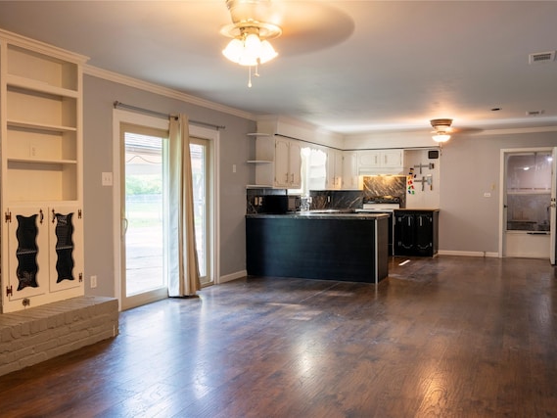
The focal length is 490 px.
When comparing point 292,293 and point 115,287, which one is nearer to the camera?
point 115,287

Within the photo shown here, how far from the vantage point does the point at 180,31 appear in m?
3.64

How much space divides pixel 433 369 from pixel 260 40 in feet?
8.28

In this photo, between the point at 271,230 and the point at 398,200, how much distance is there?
3.88 meters

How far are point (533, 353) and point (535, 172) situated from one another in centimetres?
636

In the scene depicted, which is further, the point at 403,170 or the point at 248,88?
the point at 403,170

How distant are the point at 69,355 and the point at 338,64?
10.9ft

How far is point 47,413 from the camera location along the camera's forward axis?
9.04 feet

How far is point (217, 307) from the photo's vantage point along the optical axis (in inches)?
207

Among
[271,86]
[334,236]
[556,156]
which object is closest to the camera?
[271,86]

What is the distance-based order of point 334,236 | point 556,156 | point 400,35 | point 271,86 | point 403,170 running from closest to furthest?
1. point 400,35
2. point 271,86
3. point 334,236
4. point 556,156
5. point 403,170

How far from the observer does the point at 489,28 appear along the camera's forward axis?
3482mm

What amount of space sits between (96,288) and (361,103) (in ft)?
13.0

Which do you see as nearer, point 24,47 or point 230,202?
point 24,47

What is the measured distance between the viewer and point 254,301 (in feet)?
18.1

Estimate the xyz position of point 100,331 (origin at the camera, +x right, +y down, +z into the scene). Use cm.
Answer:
(-147, 101, 407)

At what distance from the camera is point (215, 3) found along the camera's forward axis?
310 centimetres

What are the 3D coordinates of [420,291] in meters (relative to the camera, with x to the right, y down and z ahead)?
(1.76, 1.02, 6.02)

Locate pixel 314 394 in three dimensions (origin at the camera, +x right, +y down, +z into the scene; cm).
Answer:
(22, 113, 295)

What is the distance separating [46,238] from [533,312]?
4.66 m

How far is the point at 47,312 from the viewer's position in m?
3.76

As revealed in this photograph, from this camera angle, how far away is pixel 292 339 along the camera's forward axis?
409cm

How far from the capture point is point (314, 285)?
6.48m
